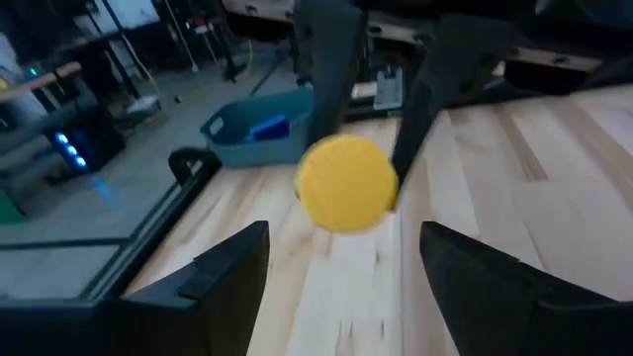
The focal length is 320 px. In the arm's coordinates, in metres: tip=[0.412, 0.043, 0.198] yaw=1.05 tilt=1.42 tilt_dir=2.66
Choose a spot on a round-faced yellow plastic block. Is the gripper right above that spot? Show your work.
Round-faced yellow plastic block: at (346, 178)
Spot straight below the gripper: (348, 237)
Gap right in the picture ≈ 0.005 m
Gap up in the picture ≈ -0.003 m
Picture right, in the arm's axes = (cos(yaw), sin(yaw)) = (cos(1.05), sin(1.05)) = (0.498, 0.867)
Picture up, in the arm's axes = (-sin(yaw), cos(yaw)) = (-0.867, 0.498)
Move = gap right × picture right + gap up × picture up = 0.005 × (0.498, 0.867) + (-0.003) × (-0.867, 0.498) = (0.005, 0.003) m
New position = tip + move = (0.412, 0.043) + (0.005, 0.003) = (0.417, 0.046) m
Length of the move = √(0.005² + 0.003²) = 0.006 m
Lined up (within 0.02 m)? 0.006 < 0.02, so yes
